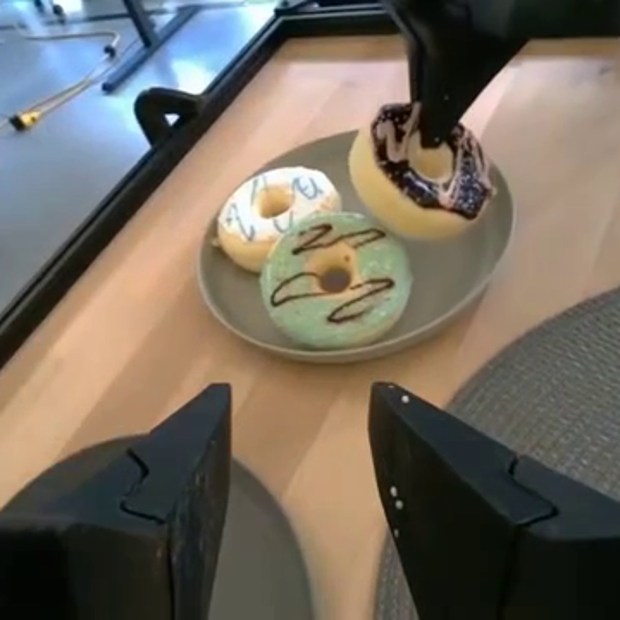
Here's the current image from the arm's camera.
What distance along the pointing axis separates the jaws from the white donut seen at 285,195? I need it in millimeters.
283

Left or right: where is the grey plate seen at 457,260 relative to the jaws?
right

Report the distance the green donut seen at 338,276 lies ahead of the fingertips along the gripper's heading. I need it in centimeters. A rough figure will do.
21

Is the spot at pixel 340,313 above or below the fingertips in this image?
Above

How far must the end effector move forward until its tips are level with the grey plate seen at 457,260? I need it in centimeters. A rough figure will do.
22

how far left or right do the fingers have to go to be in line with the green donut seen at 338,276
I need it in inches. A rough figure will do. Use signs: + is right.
2

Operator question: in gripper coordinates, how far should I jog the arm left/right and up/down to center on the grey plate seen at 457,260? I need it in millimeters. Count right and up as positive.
(115, -24)

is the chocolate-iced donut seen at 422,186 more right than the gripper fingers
Yep

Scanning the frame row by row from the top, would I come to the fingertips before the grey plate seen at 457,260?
Nope

